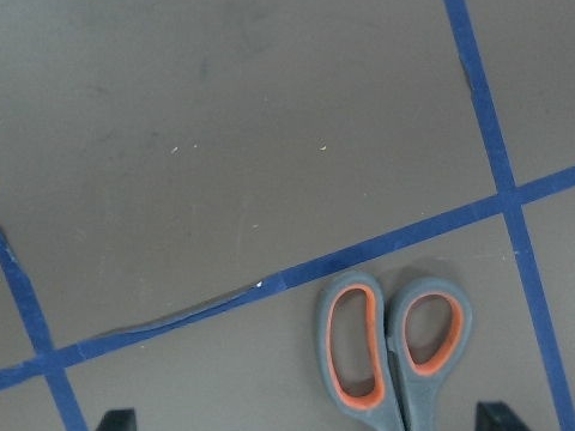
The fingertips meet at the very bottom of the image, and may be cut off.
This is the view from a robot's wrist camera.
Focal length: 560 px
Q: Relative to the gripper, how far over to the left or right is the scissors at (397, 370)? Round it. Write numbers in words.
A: Five centimetres right.
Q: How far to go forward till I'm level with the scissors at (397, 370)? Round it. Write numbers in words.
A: Twelve centimetres.
